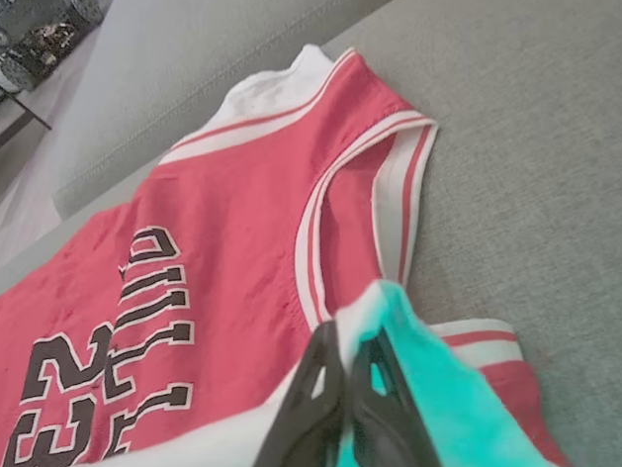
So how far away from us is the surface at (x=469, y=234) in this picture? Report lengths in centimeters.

19.1

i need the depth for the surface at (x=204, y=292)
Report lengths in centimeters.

24.7

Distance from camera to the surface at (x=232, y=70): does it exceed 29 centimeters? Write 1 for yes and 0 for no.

1

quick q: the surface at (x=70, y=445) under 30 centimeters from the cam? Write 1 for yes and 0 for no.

1

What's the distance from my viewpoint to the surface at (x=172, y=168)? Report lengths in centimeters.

32.0

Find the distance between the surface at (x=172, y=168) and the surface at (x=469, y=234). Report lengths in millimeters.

202

